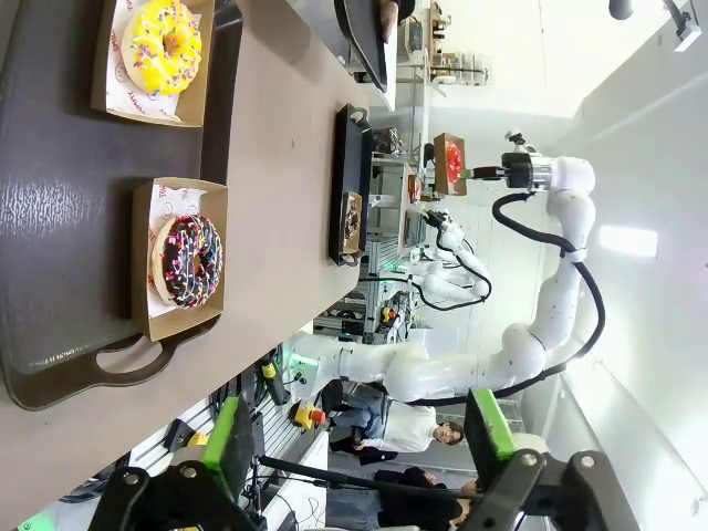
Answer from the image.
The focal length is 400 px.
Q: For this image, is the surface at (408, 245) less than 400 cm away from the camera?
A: Yes.
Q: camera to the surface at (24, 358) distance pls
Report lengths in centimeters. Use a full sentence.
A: The z-distance from the camera to the surface at (24, 358) is 21.8 cm.
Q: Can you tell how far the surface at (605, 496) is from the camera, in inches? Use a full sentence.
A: Seen from the camera, the surface at (605, 496) lies at a depth of 2.8 in.
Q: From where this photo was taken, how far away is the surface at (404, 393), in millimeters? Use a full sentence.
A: The camera sees the surface at (404, 393) at a depth of 1030 mm.
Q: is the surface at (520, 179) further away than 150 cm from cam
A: No.
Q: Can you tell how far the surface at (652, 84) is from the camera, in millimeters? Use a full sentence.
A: The z-distance from the camera to the surface at (652, 84) is 2226 mm.
